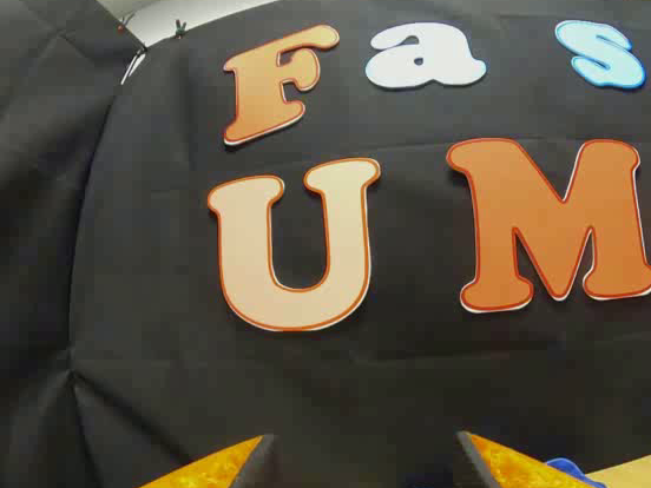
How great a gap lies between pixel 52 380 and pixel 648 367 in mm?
1085

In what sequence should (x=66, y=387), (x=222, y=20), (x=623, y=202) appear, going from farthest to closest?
(x=222, y=20) > (x=66, y=387) > (x=623, y=202)

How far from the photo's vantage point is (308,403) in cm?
57.8

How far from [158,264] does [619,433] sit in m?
0.932

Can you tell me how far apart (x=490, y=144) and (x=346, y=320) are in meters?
0.411

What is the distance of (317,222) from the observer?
633 mm

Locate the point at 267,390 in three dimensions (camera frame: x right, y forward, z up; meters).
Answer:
(-0.104, 0.593, -0.281)

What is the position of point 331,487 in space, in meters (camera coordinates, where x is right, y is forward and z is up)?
(0.001, 0.544, -0.491)

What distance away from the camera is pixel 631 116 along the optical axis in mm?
526

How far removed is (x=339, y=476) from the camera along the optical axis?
1.792 feet

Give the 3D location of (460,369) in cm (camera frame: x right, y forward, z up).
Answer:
(21.4, 54.1, -22.5)

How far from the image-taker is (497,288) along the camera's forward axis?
0.537 m

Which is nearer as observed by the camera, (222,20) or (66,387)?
(66,387)

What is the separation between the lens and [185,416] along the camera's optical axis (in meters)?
0.599

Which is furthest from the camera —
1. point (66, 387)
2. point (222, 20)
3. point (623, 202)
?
point (222, 20)

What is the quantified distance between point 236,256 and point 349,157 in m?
0.275

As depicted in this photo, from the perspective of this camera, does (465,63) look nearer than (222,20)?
Yes

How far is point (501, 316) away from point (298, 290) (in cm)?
33.3

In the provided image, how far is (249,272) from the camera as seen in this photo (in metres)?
0.640

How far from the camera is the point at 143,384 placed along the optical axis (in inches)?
24.10

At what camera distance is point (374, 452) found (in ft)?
1.789

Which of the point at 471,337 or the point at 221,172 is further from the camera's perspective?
the point at 221,172

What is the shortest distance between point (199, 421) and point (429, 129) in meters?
0.724
